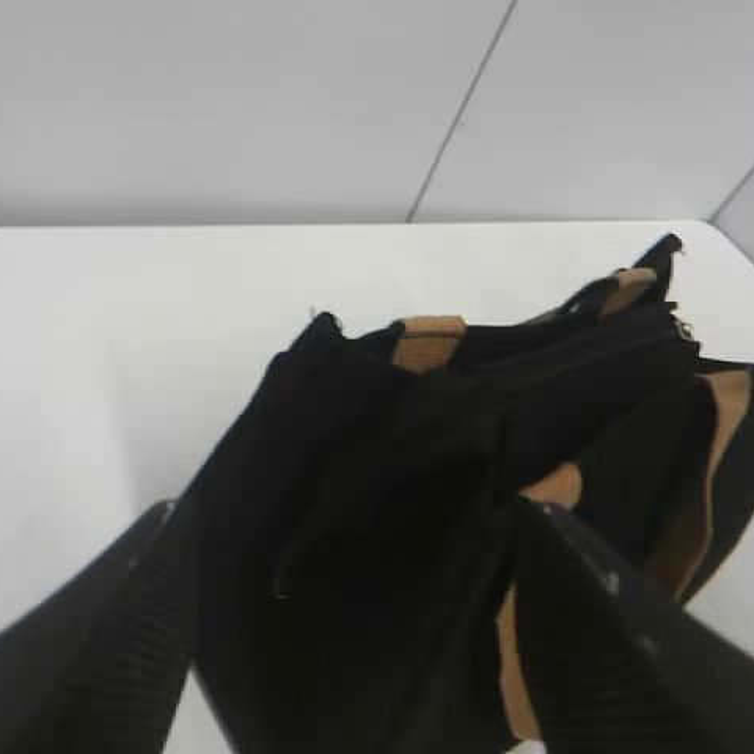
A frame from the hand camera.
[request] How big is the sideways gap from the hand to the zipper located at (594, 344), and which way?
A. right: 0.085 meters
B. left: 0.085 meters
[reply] A. right: 0.085 meters
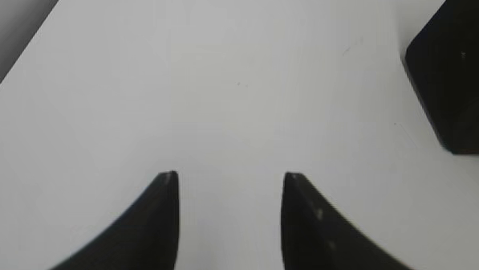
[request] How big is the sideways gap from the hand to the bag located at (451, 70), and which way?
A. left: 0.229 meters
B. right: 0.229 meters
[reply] B. right: 0.229 meters
